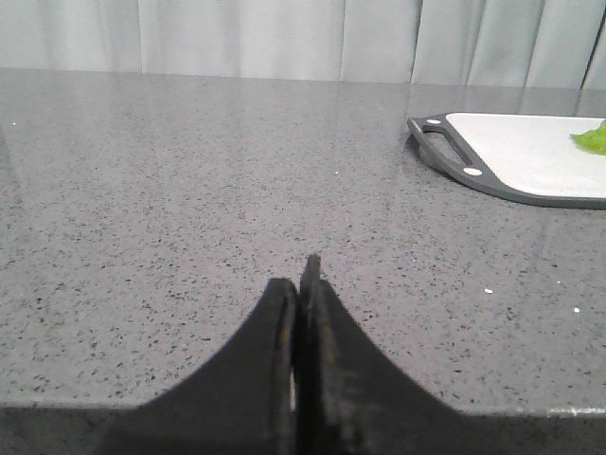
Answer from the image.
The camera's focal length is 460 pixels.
Determine whether the point at (478, 158) or the point at (479, 227) is closer to the camera.
The point at (479, 227)
Compute the depth of the point at (55, 24) in camera coordinates. Measure in mm.
709 mm
i need the depth for the point at (300, 316)
Measure in mm.
116 mm
I need to know which is nearer the camera, the point at (60, 191) or the point at (539, 92).
The point at (60, 191)
